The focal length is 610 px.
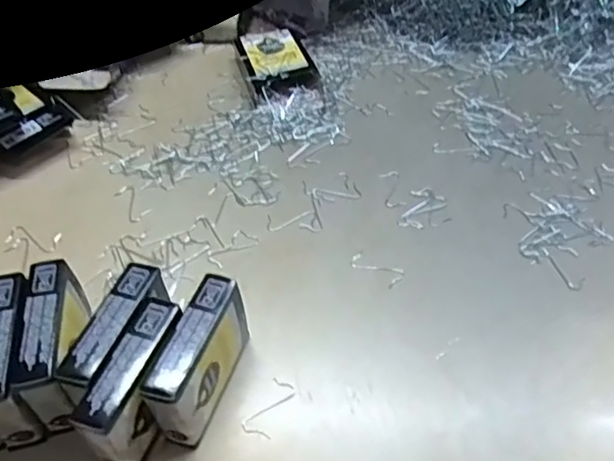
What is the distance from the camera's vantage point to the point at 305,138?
48.1 cm

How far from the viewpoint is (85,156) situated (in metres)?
0.47

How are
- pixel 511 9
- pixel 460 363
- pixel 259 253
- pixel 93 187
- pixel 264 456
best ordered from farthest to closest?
pixel 511 9, pixel 93 187, pixel 259 253, pixel 460 363, pixel 264 456

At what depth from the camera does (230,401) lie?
33.6 centimetres

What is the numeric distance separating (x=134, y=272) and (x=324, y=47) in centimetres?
32.4

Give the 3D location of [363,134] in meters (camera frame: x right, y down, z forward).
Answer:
(0.045, -0.076, 0.485)

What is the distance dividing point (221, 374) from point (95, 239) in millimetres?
148

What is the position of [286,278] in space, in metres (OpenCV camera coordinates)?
(-0.013, 0.031, 0.393)

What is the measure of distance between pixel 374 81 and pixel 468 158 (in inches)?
4.60

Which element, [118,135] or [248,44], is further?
[248,44]

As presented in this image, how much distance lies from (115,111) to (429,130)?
0.26 m

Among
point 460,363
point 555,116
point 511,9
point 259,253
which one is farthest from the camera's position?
point 511,9

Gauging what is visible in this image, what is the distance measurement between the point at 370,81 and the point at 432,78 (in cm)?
5.4

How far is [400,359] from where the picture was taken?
354 millimetres

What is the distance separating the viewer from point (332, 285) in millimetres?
390

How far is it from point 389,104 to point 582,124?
15.5 centimetres

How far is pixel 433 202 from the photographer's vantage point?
0.43 meters

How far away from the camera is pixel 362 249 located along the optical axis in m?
0.41

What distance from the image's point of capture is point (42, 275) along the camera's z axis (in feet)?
1.06

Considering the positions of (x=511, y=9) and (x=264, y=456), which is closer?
(x=264, y=456)

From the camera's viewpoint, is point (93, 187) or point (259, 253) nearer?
point (259, 253)

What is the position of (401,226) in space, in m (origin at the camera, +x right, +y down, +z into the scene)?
(0.065, -0.002, 0.422)

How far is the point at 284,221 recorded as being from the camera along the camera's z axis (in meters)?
0.42
